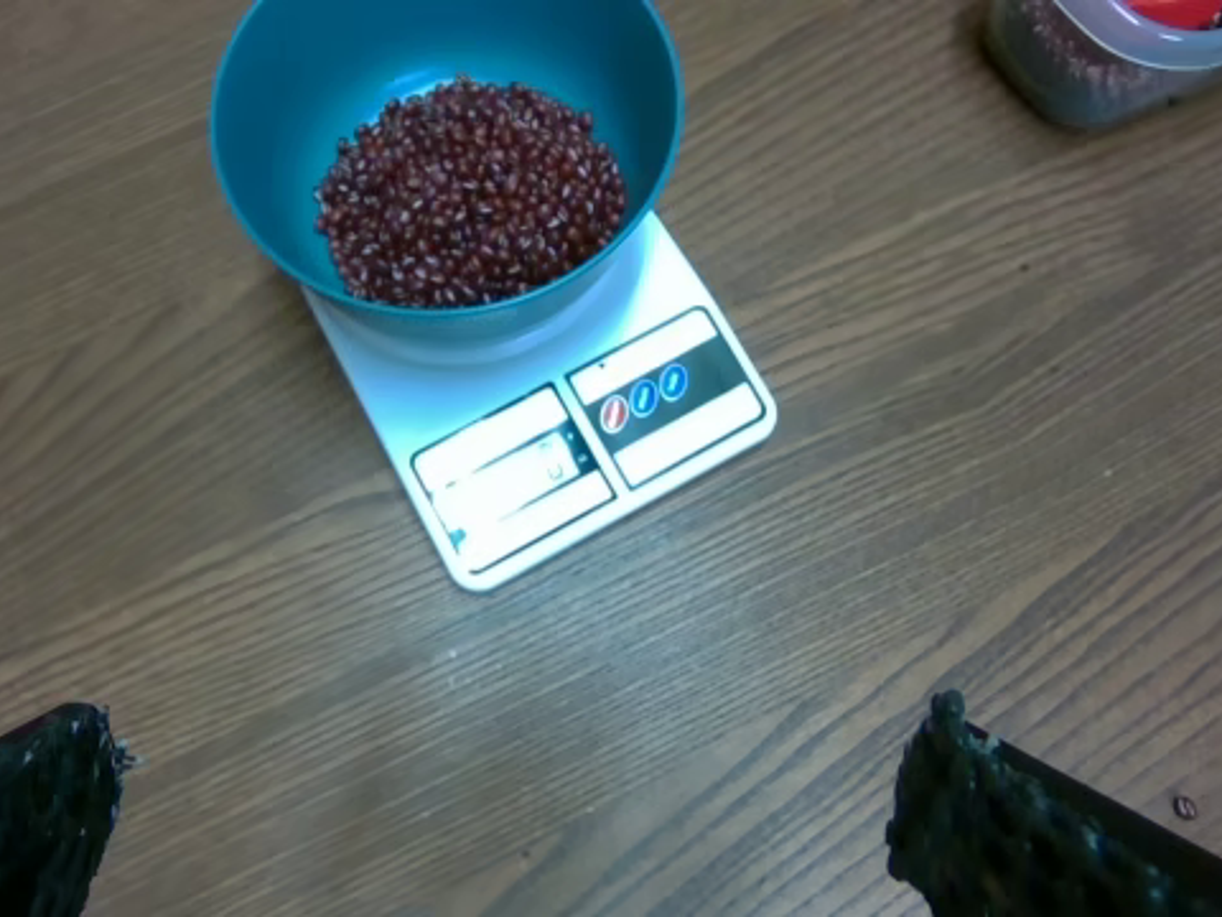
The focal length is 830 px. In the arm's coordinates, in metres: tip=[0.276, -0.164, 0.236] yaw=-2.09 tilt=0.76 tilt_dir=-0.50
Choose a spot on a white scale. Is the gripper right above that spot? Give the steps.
White scale: at (548, 424)
Where the gripper would land: (528, 732)
Offset right in the image ≈ 0.008 m
Offset up in the image ≈ 0.122 m
Image right, in the arm's axes = (cos(yaw), sin(yaw)) = (cos(-2.09), sin(-2.09)) = (-0.496, -0.868)
Image up, in the arm's axes = (-sin(yaw), cos(yaw)) = (0.868, -0.496)
Move = offset right * image right + offset up * image up = 0.008 * (-0.496, -0.868) + 0.122 * (0.868, -0.496) = (0.102, -0.067) m
Goal = tip + move = (0.276, -0.164) + (0.102, -0.067) = (0.378, -0.231) m
Length of the move = sqrt(0.102^2 + (-0.067)^2) = 0.122 m
Lined up (within 0.02 m)? 0.122 >= 0.02, so no
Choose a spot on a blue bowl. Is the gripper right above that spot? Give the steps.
Blue bowl: at (327, 59)
Where the gripper would land: (528, 732)
Offset right in the image ≈ -0.083 m
Offset up in the image ≈ 0.260 m
Image right, in the arm's axes = (cos(yaw), sin(yaw)) = (cos(-2.09), sin(-2.09)) = (-0.496, -0.868)
Image up, in the arm's axes = (-sin(yaw), cos(yaw)) = (0.868, -0.496)
Move = offset right * image right + offset up * image up = -0.083 * (-0.496, -0.868) + 0.260 * (0.868, -0.496) = (0.267, -0.057) m
Goal = tip + move = (0.276, -0.164) + (0.267, -0.057) = (0.543, -0.221) m
Length of the move = sqrt(0.267^2 + (-0.057)^2) = 0.273 m
Lined up (within 0.02 m)? 0.273 >= 0.02, so no
